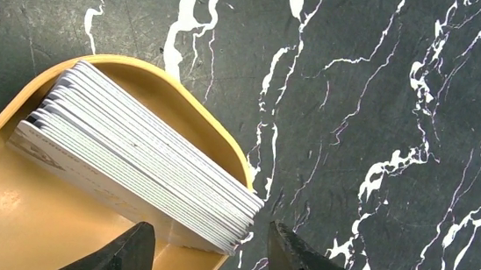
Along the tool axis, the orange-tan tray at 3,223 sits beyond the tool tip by 0.01 m.
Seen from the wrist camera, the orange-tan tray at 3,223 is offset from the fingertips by 0.09 m left.
